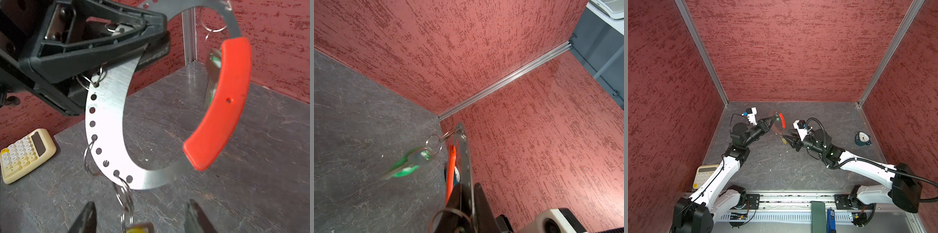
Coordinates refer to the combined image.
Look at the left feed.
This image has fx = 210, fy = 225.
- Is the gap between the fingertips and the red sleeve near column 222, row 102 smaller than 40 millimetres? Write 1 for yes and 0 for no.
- 0
